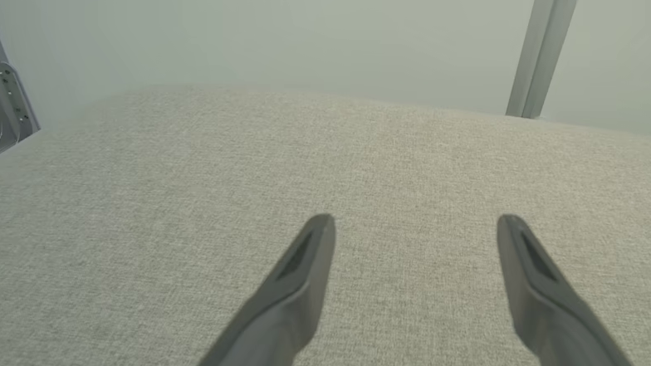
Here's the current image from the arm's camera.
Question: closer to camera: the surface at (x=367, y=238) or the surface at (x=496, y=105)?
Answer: The surface at (x=367, y=238) is closer to the camera.

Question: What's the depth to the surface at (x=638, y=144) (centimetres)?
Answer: 36.6 cm or so.

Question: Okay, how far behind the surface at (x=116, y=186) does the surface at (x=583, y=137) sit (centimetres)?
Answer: Looks like 7.2 cm.

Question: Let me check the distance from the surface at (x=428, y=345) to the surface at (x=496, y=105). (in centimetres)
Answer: Around 64.3 cm, point to point.

